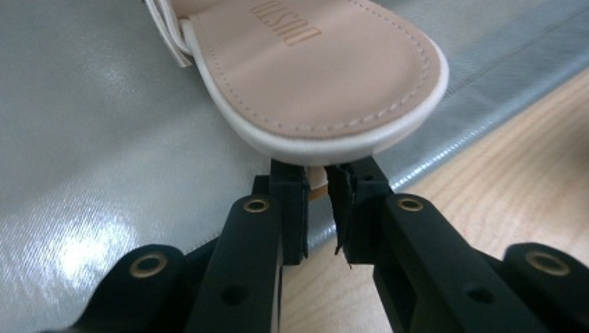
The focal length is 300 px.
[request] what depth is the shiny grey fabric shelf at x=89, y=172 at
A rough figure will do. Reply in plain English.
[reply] The z-distance from the camera to the shiny grey fabric shelf at x=89, y=172 is 15cm.
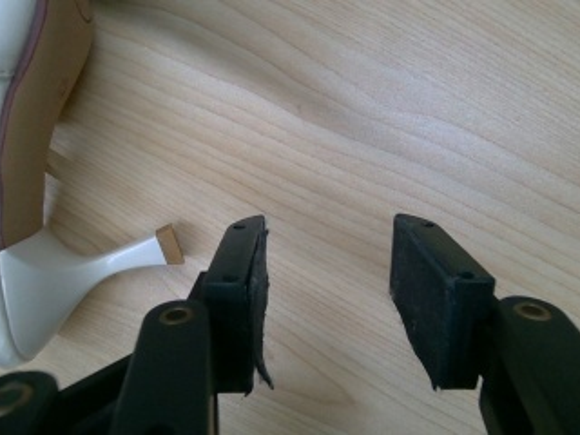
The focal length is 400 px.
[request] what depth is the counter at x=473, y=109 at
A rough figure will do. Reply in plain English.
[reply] The z-distance from the camera to the counter at x=473, y=109 is 17cm.
